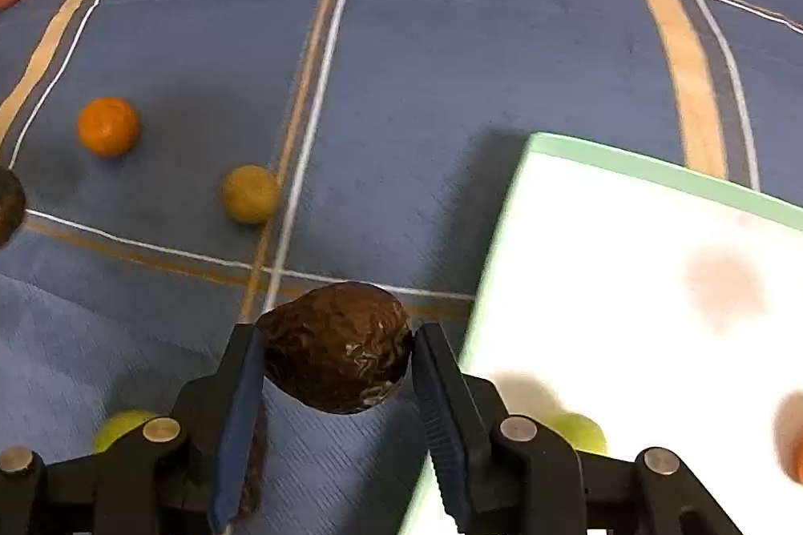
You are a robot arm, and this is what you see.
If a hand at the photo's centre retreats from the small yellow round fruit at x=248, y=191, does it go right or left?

right

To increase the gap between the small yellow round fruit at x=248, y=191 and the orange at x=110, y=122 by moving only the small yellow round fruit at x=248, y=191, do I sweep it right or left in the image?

right

